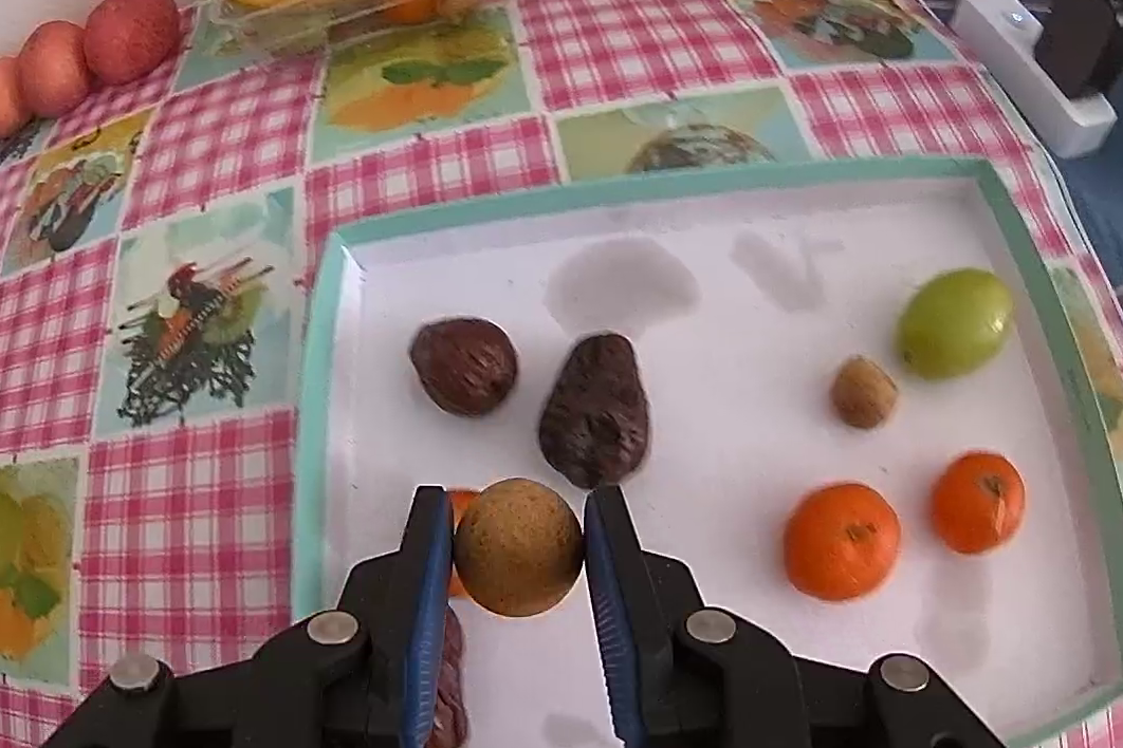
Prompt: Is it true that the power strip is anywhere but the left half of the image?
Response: yes

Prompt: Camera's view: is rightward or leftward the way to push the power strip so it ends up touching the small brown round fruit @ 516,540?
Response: leftward

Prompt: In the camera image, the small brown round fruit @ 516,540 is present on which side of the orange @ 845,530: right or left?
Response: left

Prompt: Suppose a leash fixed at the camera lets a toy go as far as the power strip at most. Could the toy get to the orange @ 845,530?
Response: yes

